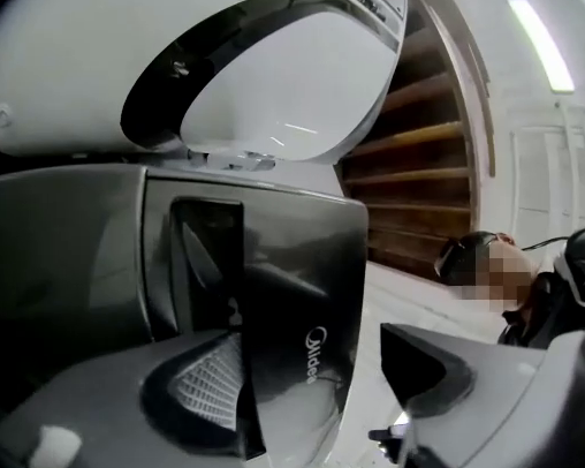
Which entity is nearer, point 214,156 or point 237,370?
point 237,370

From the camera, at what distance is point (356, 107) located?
27.5cm

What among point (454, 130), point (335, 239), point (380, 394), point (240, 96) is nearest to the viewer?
point (335, 239)

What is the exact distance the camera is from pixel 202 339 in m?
0.065

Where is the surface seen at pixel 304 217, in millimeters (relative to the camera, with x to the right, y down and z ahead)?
(7, -10, 105)

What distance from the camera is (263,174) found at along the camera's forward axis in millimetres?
1444

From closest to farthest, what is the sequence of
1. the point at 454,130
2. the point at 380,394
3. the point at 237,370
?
the point at 237,370, the point at 454,130, the point at 380,394

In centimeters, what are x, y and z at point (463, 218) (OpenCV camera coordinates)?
(122.1, -13.4, 90.8)

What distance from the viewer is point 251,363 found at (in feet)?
0.262

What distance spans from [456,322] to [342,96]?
1760 mm

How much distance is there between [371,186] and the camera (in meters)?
1.554

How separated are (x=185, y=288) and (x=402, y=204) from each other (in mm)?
1537

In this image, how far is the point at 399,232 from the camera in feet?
4.752

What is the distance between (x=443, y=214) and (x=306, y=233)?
4.906ft

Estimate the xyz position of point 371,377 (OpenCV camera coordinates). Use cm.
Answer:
(113.4, 215.5, 194.6)

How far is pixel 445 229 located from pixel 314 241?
4.861 feet

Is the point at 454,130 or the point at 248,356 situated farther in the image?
the point at 454,130

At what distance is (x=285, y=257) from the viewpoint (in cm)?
9.8

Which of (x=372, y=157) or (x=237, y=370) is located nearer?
(x=237, y=370)

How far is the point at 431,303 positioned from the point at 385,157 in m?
1.358

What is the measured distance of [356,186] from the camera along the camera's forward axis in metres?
1.741

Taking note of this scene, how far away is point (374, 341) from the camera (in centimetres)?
199.6

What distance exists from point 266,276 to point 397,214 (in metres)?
1.692
